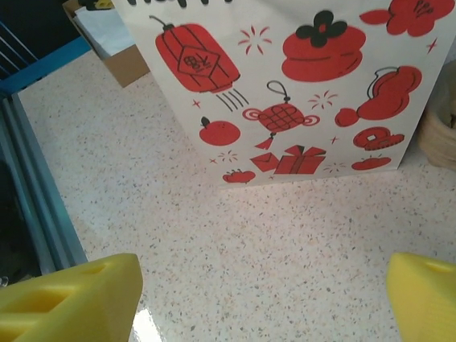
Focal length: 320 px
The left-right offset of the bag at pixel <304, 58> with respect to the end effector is 3 cm right.
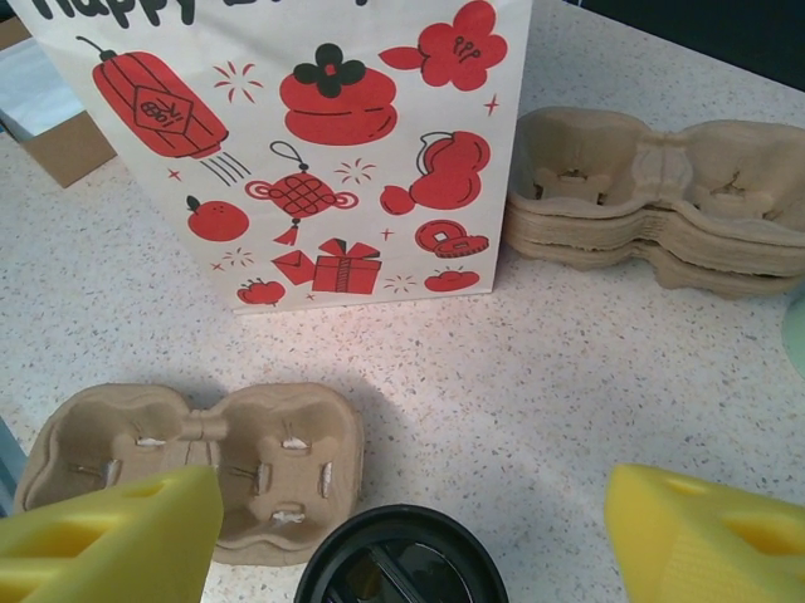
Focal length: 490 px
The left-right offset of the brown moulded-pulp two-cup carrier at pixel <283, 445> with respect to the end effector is 9 cm left.
